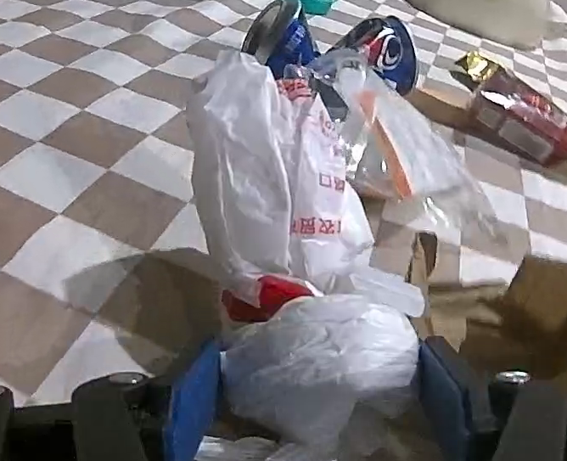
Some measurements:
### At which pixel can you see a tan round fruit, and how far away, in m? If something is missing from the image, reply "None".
None

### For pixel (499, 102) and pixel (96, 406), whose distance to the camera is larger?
pixel (499, 102)

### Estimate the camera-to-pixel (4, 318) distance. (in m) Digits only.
0.178

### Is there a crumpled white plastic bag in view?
yes

